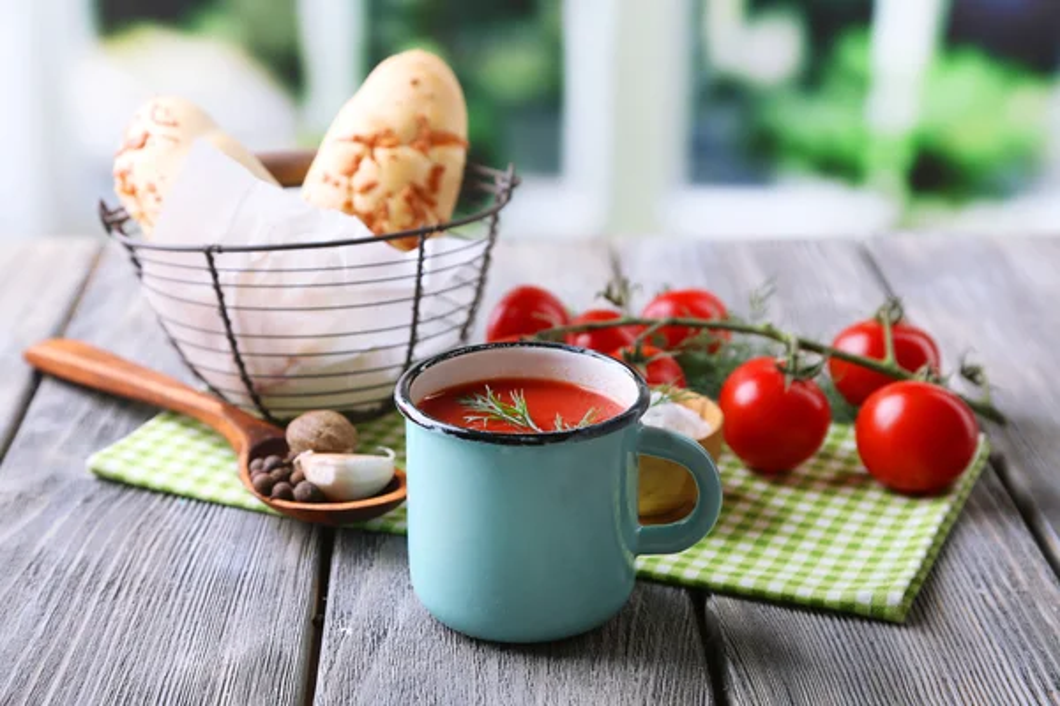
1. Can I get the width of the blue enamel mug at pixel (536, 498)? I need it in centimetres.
It's about 10.8 cm across.
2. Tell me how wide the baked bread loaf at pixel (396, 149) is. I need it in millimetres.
80 mm
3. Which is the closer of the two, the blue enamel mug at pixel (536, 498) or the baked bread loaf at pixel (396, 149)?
The nearer one is the blue enamel mug.
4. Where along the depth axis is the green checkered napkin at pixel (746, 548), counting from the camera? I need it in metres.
That's 0.765 m.
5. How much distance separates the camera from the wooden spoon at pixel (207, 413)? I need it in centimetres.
It's 85.4 cm away.
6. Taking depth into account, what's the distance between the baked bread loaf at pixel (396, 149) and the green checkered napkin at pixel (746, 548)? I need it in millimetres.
~248 mm
